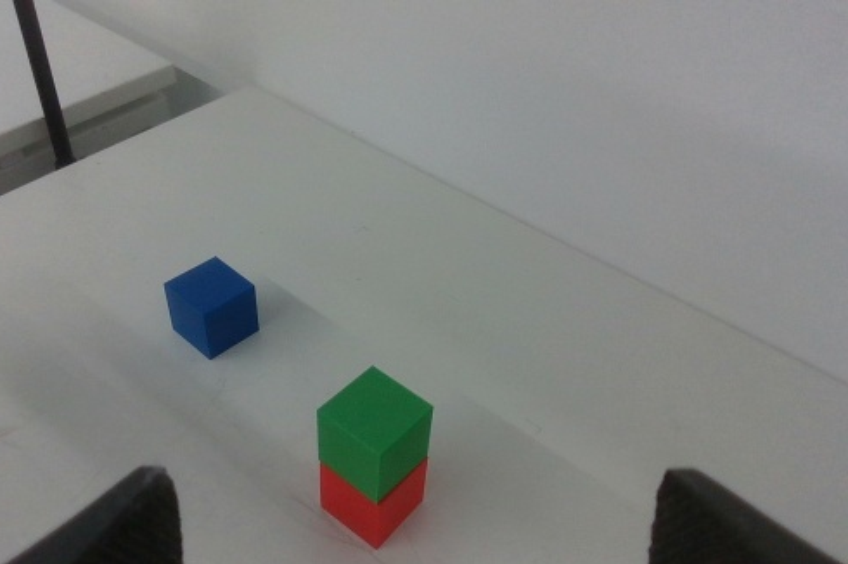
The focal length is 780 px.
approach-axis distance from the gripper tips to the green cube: 31.0 cm
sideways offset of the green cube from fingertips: 1.0 cm left
